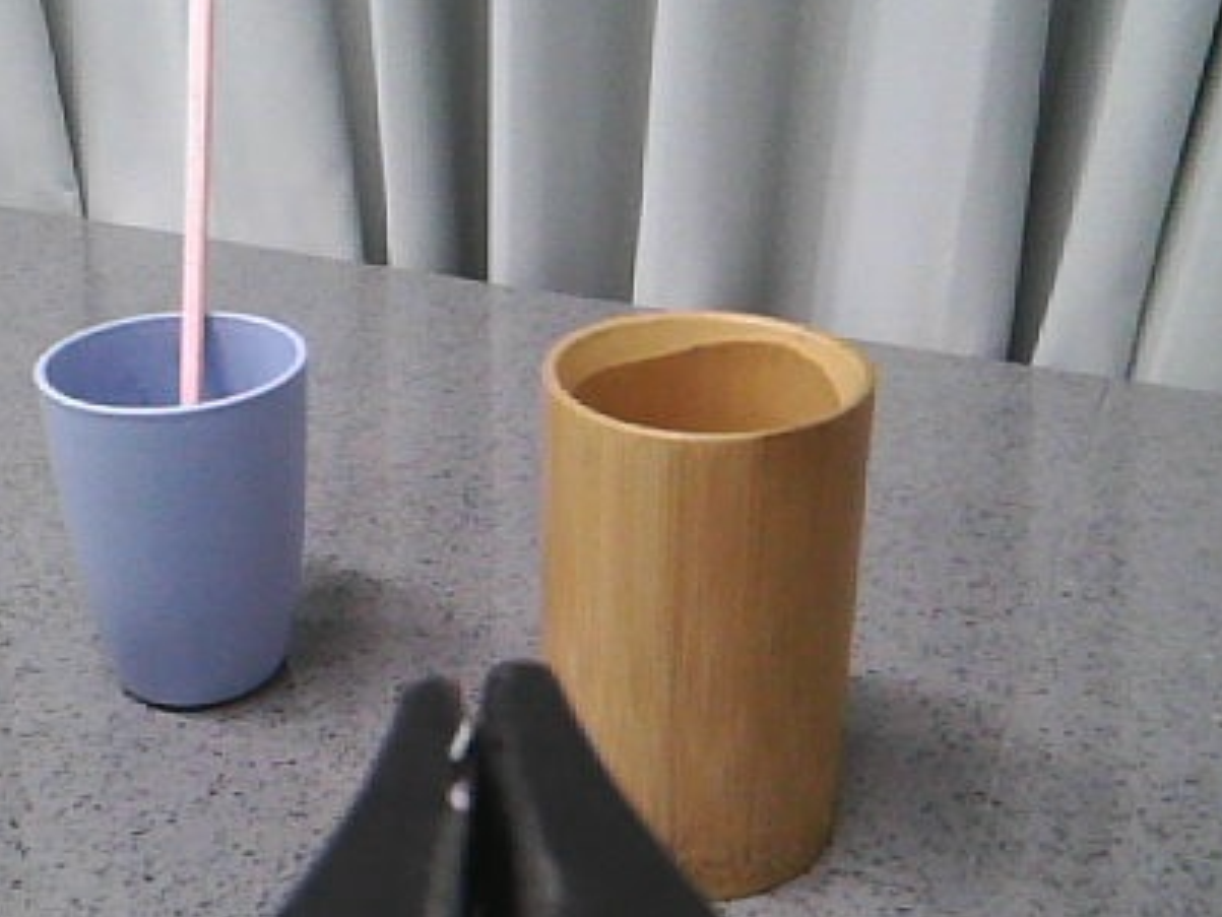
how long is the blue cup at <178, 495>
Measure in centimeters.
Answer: 12.0 cm
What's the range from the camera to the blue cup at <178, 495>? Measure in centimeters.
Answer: 41.3 cm
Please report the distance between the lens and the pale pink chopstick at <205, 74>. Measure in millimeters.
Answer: 469 mm
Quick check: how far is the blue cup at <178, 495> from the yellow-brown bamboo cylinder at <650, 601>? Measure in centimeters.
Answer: 14.2 cm
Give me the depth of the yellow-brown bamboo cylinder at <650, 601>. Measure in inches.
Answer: 13.5 in
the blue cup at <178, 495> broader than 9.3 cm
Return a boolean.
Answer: False
